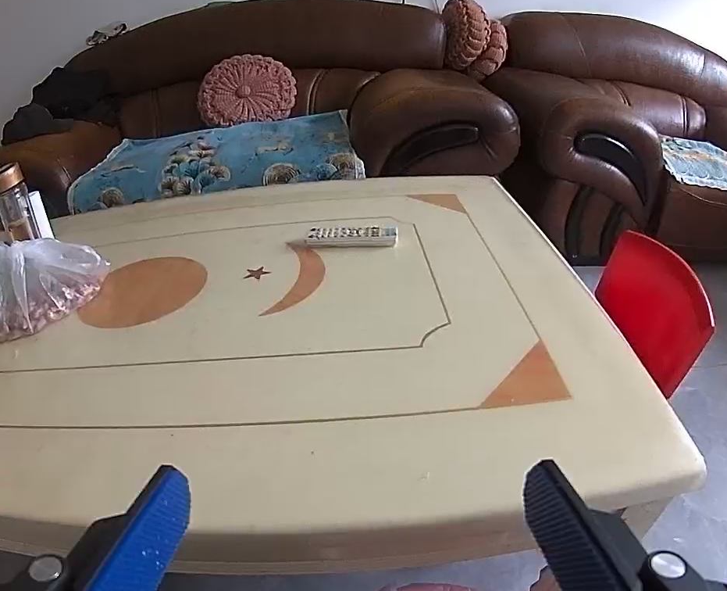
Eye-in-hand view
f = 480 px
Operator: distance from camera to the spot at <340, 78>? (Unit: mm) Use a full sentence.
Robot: From the lens, the spot at <340, 78> is about 1741 mm away.
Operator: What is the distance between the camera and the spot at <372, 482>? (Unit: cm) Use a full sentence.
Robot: From where the picture was taken, the spot at <372, 482> is about 38.0 cm away.
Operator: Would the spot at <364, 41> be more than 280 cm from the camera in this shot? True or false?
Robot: false
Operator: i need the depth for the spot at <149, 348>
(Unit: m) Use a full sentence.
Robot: The spot at <149, 348> sits 0.543 m from the camera.
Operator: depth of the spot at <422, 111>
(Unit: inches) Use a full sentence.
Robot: Relative to the camera, the spot at <422, 111> sits at a depth of 51.2 in.
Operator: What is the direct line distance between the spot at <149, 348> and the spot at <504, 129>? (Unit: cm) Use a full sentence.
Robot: The distance from the spot at <149, 348> to the spot at <504, 129> is 116.0 cm.
